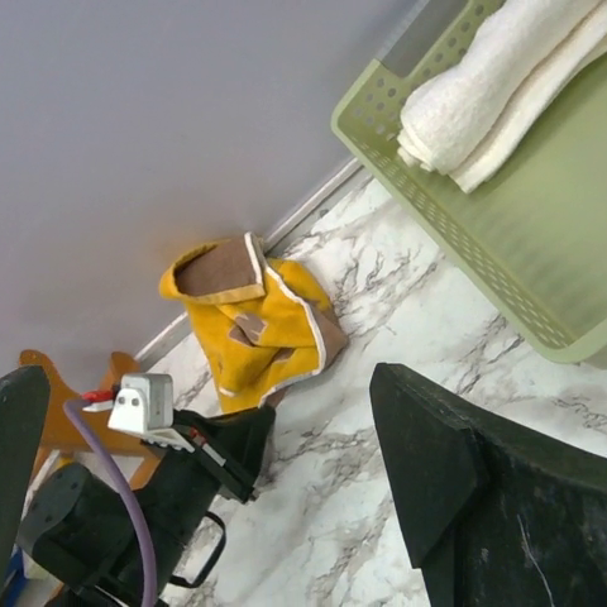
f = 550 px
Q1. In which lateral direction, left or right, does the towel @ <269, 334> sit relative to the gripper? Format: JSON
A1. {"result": "right"}

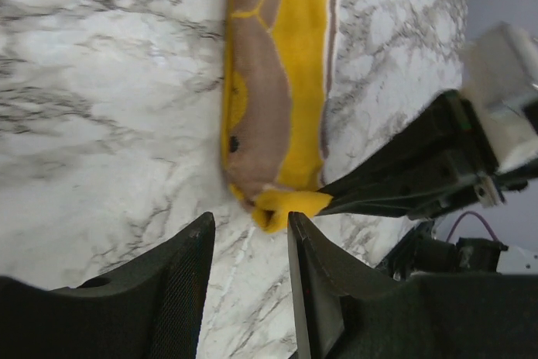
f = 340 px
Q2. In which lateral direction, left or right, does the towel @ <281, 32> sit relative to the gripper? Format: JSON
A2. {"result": "right"}

